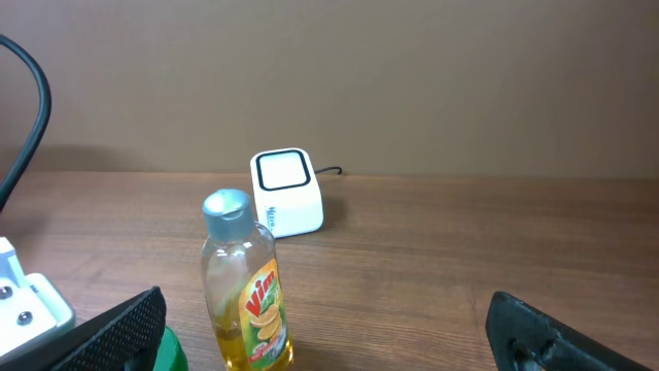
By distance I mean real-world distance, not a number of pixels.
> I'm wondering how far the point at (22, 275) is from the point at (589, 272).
49.6 centimeters
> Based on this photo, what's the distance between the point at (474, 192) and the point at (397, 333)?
31.9 centimeters
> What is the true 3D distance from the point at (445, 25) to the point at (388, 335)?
44.3 centimeters
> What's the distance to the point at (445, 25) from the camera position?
50.1 centimeters
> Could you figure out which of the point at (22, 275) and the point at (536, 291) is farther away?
The point at (536, 291)
